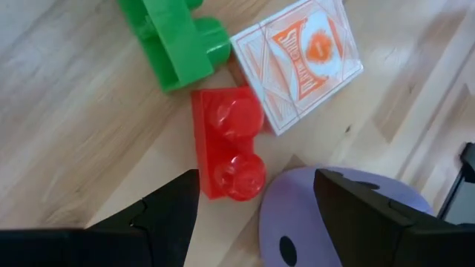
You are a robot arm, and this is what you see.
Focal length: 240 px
- With pixel rows counted downward from the top edge, which has the larger row number, the small red brick seen at column 227, row 144 or the green brick seen at column 178, row 41?
- the small red brick
- After turning the picture upside down, would the green brick seen at column 178, row 41 end up nearer the bottom edge than the small red brick seen at column 227, row 144?
- yes
